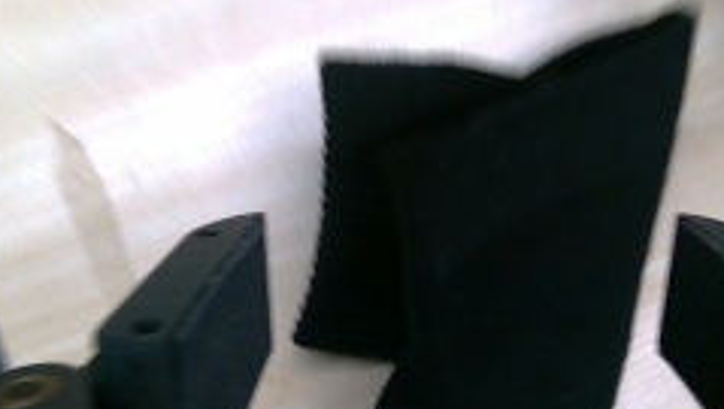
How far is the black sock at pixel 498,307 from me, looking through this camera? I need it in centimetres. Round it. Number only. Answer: 15
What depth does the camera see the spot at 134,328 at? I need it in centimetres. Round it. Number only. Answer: 7
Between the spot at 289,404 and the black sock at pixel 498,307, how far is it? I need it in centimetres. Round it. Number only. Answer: 6
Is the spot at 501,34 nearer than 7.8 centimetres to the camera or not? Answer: No
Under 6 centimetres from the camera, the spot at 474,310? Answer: No
